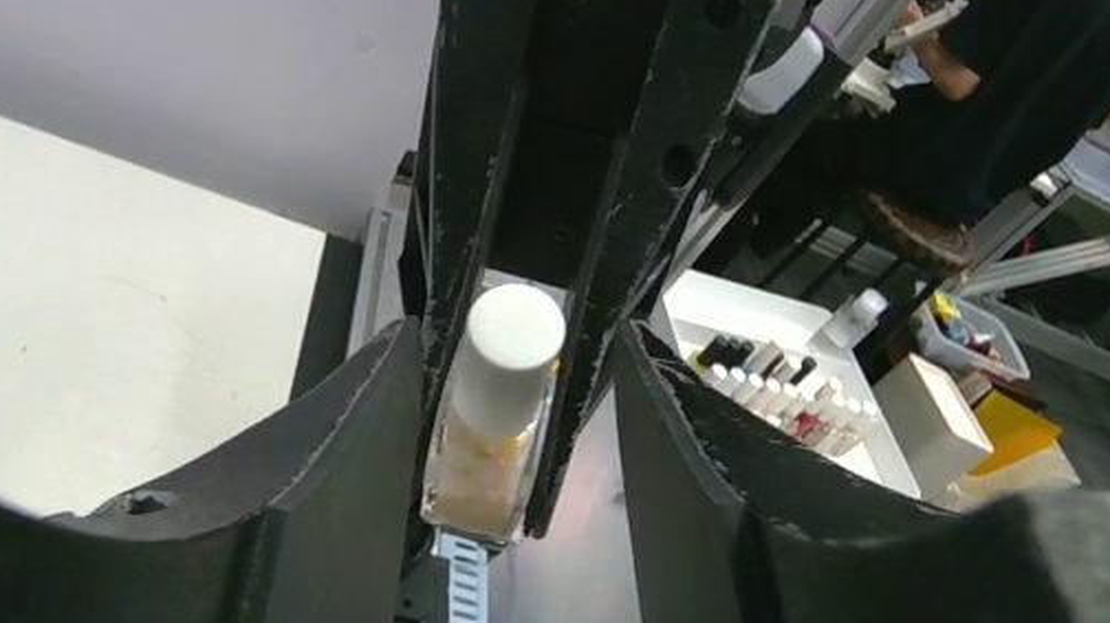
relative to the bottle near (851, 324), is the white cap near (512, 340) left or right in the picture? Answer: left
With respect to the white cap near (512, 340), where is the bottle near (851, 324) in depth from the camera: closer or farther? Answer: farther
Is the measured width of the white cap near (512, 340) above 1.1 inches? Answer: No
